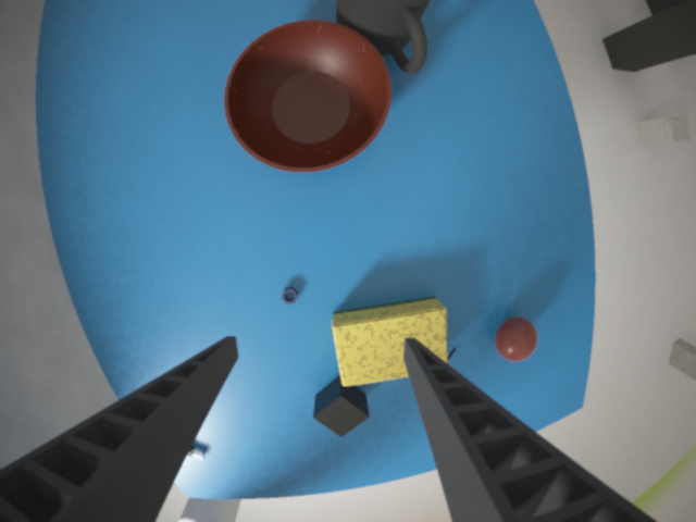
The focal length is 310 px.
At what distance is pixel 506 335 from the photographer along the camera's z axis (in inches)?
9.85

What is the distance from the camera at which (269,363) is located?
27.9 centimetres

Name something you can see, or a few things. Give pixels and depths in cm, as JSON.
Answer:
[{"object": "bowl", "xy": [308, 96], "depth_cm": 22.7}, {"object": "mug", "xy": [388, 27], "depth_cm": 17.5}, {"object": "ball", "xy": [516, 338], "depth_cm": 24.2}, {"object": "sponge", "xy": [383, 337], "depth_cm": 24.3}, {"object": "cube", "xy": [340, 407], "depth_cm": 25.1}, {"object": "nut", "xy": [289, 300], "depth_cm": 26.2}]

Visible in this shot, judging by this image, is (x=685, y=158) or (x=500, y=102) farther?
(x=685, y=158)

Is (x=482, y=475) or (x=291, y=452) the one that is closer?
(x=482, y=475)

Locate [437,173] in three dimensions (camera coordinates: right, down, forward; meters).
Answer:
(0.076, -0.074, 0.248)

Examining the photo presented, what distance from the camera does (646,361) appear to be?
1434 millimetres

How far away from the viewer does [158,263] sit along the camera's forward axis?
0.255 meters

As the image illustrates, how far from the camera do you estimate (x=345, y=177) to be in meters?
0.246

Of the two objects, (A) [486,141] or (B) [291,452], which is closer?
(A) [486,141]

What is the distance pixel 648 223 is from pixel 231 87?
213.2 centimetres

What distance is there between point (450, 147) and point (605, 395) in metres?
2.283

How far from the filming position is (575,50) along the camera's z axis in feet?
3.344

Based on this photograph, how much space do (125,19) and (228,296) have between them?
0.325m

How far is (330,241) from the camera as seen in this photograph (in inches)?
10.12

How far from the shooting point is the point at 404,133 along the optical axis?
0.787ft

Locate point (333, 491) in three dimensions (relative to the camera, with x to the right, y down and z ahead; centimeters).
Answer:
(-1.9, 29.4, 32.2)

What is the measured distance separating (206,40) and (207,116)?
0.079m
